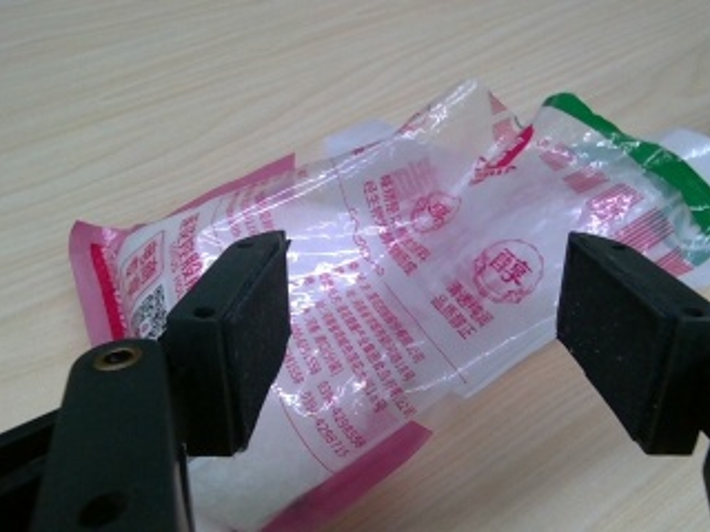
So how far away from us is the bag at (424, 256) in this picture? No need to be exact. 6 inches
depth check: the spot at pixel (396, 440) beyond the spot at pixel (305, 289)? no
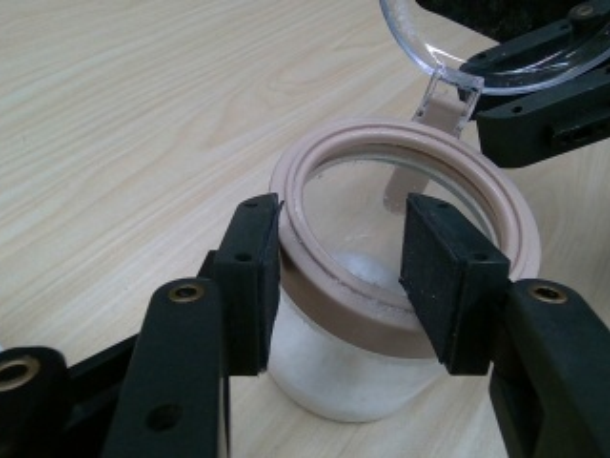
So how far away from us is the spot at pixel (44, 83) in this picture? No need to be exact. 11 inches
depth check: the spot at pixel (122, 203) beyond the spot at pixel (142, 77)? no
